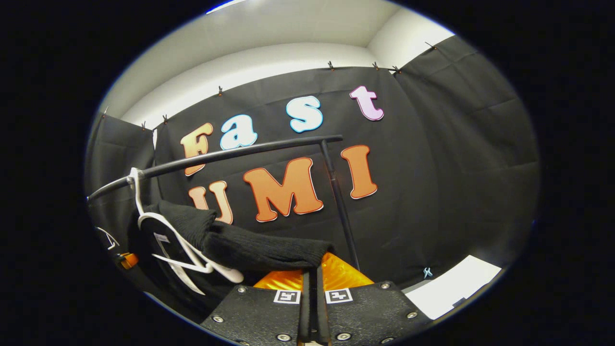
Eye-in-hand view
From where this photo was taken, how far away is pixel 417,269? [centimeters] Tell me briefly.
Around 75.6 centimeters.
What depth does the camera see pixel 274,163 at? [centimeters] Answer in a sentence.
Pixel 274,163 sits about 84.8 centimeters away.
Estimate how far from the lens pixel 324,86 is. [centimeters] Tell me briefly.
About 92.1 centimeters.
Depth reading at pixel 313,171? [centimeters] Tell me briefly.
About 84.4 centimeters from the camera.
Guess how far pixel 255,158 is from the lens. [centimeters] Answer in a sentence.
It's roughly 84.7 centimeters from the lens.
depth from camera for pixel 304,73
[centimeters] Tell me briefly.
Close to 94.5 centimeters.
